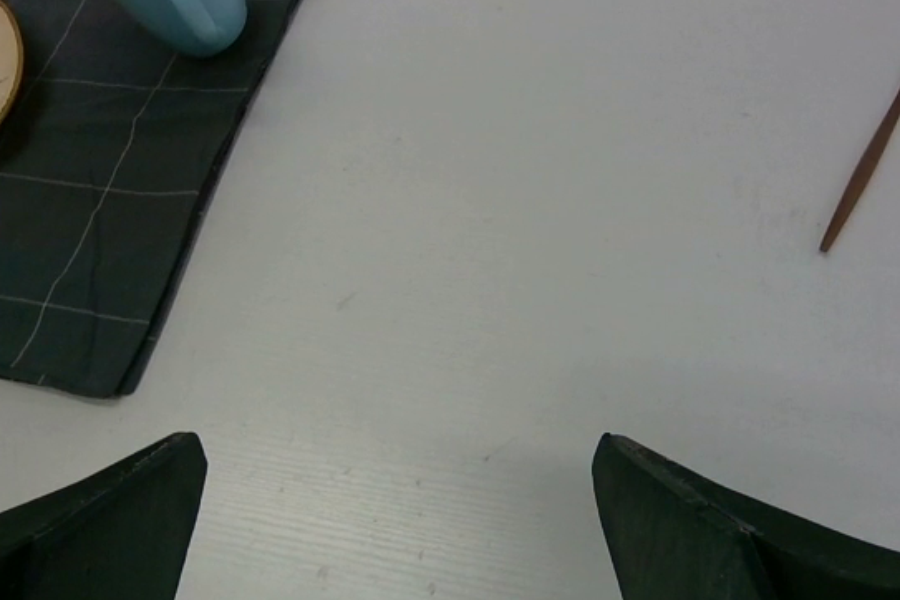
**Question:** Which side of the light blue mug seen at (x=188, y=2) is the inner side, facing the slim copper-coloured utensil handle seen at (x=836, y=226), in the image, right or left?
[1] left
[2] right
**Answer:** 2

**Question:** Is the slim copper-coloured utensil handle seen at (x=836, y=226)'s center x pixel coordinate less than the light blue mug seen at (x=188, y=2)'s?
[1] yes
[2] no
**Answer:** 2

